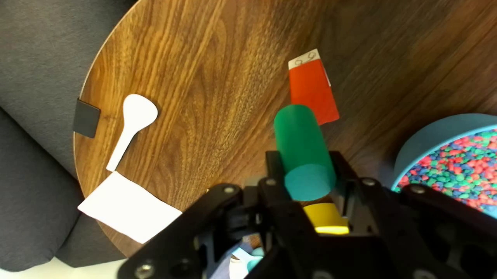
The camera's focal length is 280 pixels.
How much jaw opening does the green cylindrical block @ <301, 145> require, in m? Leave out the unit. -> 0.026
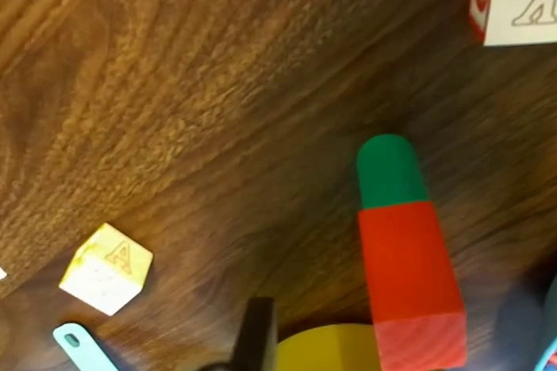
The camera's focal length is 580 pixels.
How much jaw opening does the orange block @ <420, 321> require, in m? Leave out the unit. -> 0.029
